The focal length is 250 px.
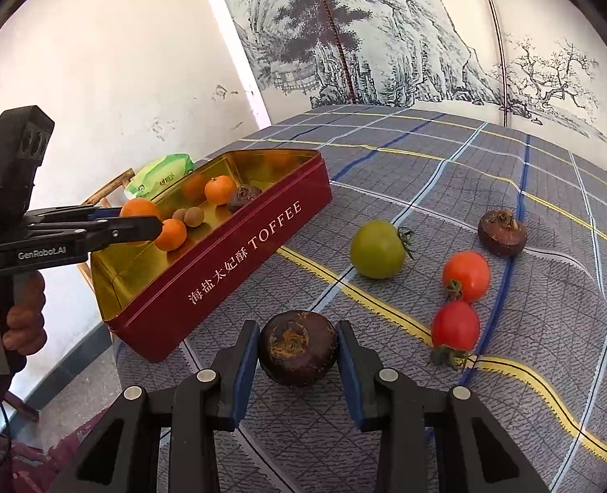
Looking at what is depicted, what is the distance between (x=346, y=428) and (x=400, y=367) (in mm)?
42

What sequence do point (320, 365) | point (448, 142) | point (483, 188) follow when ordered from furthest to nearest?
1. point (448, 142)
2. point (483, 188)
3. point (320, 365)

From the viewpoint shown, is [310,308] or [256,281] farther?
[256,281]

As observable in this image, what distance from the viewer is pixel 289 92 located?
2.957 ft

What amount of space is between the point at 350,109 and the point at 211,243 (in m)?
0.616

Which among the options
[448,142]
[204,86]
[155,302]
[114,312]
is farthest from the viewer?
[204,86]

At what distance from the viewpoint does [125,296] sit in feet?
0.724

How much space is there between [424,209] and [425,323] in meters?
0.120

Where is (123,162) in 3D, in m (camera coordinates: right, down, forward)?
(-0.750, -0.369, 0.818)

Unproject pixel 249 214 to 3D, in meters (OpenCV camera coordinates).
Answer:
(-0.039, -0.024, 0.183)

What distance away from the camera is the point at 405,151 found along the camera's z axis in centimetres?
30.9

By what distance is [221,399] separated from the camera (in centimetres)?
6.7

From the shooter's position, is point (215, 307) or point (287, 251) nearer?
point (215, 307)

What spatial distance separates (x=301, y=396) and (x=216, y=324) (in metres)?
0.083

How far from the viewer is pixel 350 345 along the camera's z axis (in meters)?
0.097

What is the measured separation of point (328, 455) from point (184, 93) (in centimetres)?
122.3

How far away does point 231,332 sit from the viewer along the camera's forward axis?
0.520 ft

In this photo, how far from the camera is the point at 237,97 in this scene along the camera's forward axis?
103.4 cm

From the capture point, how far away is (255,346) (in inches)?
4.10

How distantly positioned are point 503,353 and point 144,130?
1.201 meters

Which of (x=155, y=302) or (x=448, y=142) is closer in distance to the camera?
(x=155, y=302)

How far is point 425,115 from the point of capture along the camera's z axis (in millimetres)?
468

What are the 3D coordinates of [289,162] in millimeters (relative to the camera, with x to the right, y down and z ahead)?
(-15, -96, 275)
